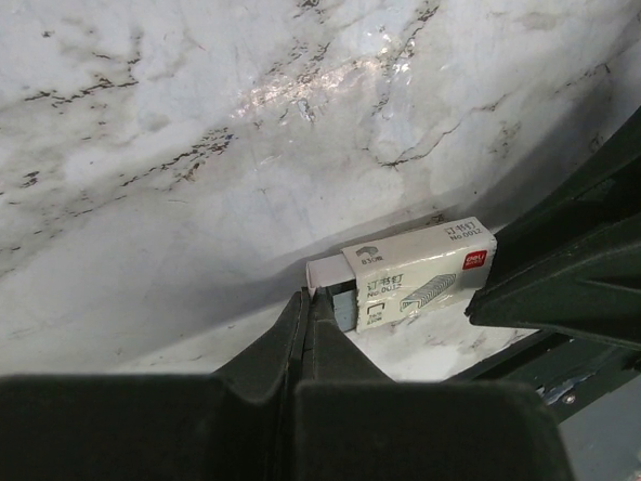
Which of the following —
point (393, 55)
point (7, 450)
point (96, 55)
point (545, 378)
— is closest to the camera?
point (7, 450)

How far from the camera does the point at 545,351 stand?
0.927 feet

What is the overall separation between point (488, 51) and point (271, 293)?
11.0 cm

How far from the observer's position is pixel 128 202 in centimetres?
11.4

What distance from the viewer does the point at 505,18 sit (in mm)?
136

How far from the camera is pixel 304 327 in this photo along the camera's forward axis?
0.350 feet

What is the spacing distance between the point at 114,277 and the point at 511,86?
0.484ft

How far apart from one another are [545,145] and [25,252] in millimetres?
188

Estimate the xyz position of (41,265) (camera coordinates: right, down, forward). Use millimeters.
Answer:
(-74, 7, 113)

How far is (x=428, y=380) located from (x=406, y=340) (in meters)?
0.044

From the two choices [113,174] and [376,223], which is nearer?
[113,174]

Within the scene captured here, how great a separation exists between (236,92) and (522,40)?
3.97 inches

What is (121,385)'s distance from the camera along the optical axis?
34 mm

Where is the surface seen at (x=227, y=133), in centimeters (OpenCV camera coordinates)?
(-2.5, -2.9, 11.6)

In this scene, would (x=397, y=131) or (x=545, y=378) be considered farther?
(x=545, y=378)

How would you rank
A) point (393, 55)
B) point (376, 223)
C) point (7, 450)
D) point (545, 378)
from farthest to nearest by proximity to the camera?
1. point (545, 378)
2. point (376, 223)
3. point (393, 55)
4. point (7, 450)

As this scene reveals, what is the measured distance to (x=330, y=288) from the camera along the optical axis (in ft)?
0.464

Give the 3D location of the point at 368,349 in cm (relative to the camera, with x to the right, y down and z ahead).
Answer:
(2.2, 5.0, 19.4)

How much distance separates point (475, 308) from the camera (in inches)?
5.79

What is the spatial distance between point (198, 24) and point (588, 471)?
664 mm

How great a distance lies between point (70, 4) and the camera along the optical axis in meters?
0.089

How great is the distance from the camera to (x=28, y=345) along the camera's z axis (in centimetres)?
12.2

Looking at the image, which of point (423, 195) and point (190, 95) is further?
point (423, 195)
